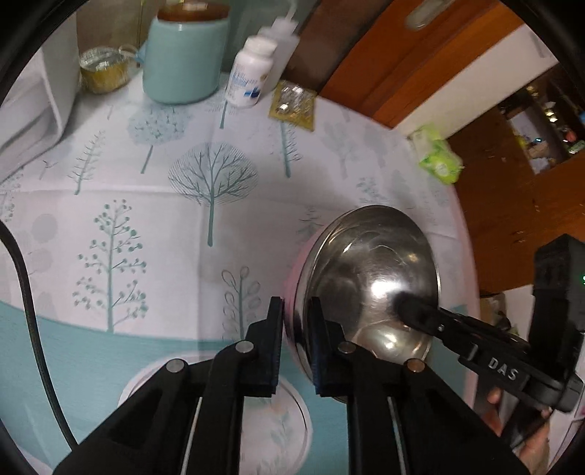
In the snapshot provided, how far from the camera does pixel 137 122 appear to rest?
0.200m

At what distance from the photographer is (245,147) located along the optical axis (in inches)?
9.89

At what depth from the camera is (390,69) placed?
28.8cm

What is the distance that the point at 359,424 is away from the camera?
0.144ft

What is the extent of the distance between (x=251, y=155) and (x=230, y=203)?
0.071 metres

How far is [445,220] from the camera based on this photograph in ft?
1.332

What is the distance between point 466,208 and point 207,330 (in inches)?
78.00

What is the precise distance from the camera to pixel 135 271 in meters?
0.168

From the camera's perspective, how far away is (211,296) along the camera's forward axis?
192mm

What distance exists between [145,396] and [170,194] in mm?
197

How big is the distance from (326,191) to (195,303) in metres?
0.203

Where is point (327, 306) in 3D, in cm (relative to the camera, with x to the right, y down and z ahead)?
(2.7, 4.3, 16.0)

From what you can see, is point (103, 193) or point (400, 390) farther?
point (103, 193)

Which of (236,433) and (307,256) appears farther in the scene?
(307,256)

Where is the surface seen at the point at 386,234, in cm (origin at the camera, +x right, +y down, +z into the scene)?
(7.1, -1.0, 15.7)

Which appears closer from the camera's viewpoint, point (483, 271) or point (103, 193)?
point (103, 193)

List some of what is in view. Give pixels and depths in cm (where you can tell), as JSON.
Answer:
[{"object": "large steel bowl", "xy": [369, 289], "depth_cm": 17.0}, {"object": "white pill bottle", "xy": [249, 73], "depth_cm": 21.5}, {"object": "teal canister", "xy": [183, 59]}, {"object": "white printed plate", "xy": [278, 420], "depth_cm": 17.8}, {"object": "foil blister pack", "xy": [293, 106], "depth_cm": 30.0}]

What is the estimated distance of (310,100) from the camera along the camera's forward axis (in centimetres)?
32.3
